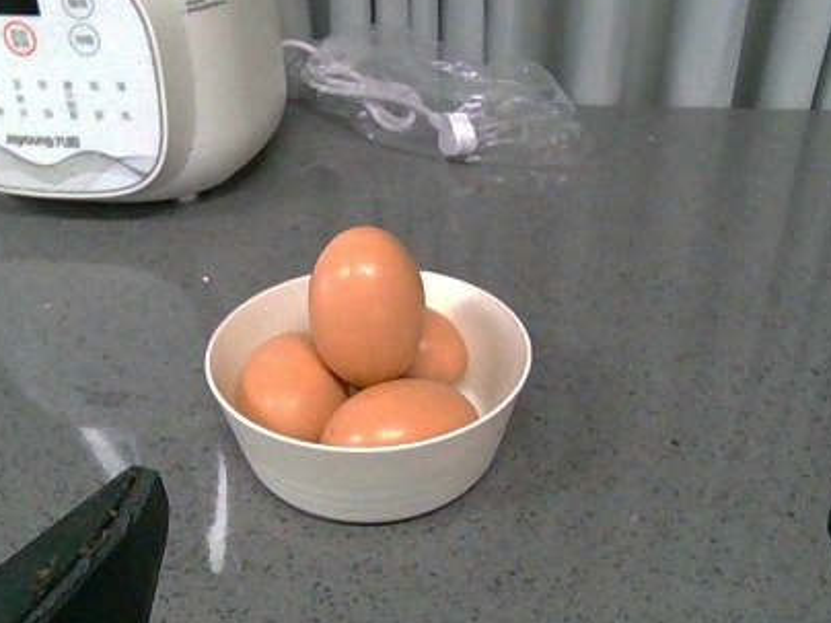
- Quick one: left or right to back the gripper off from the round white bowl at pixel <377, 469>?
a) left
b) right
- b) right
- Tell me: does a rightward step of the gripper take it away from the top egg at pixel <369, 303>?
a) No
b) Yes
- b) Yes
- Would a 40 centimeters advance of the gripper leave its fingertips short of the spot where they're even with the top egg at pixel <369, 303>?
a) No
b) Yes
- a) No
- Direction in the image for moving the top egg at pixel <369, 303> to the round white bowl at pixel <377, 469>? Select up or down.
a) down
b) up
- a) down
